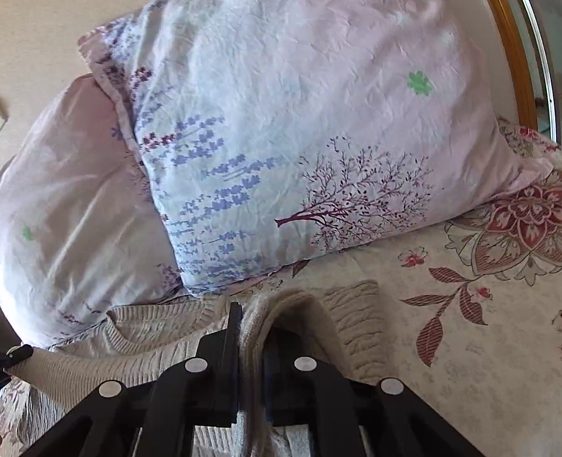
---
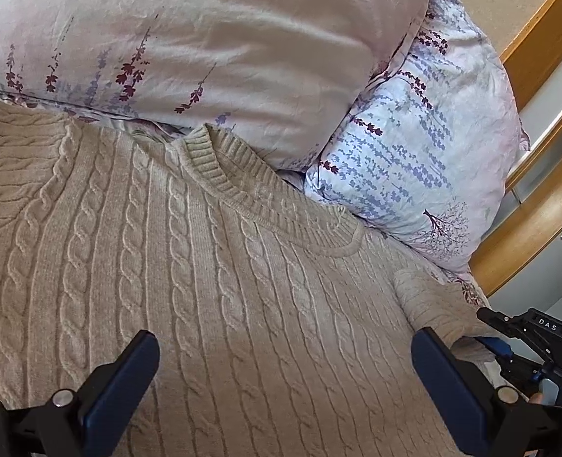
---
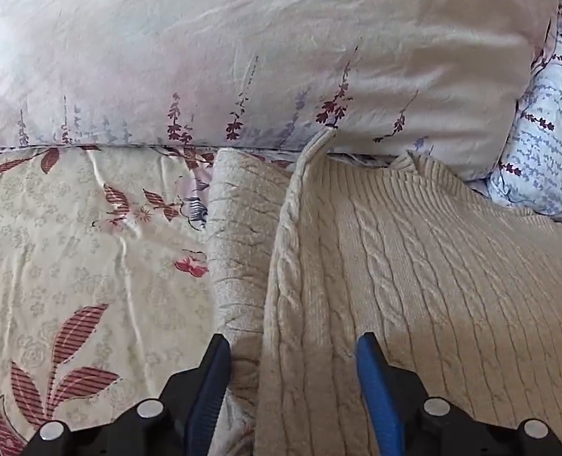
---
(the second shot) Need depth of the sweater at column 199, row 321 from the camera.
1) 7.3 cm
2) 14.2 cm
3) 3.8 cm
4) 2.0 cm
2)
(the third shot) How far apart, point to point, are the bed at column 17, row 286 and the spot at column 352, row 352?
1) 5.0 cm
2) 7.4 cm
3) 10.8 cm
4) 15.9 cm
4)
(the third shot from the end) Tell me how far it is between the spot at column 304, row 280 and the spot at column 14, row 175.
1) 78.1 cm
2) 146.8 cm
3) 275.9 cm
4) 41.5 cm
4)
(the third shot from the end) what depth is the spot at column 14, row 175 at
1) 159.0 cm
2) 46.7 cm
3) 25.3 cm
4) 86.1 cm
3)
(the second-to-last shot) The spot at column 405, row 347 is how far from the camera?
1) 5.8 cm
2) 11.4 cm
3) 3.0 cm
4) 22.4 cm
4)
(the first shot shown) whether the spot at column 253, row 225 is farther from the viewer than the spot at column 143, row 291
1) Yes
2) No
2)
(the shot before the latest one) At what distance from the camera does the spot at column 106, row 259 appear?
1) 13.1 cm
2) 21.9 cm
1)
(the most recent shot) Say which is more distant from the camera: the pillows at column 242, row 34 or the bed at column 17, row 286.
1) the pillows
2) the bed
1)
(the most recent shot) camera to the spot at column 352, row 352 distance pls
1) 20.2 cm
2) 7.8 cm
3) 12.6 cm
3)
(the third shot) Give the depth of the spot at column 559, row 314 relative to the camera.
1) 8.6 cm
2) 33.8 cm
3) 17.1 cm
3)
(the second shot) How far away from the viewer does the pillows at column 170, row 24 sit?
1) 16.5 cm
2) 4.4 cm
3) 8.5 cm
1)
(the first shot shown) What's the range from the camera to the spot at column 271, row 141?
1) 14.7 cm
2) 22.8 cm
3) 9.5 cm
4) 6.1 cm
2)
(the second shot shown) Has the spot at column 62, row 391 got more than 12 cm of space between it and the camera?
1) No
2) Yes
1)
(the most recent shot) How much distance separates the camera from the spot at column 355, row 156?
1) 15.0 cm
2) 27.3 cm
2)
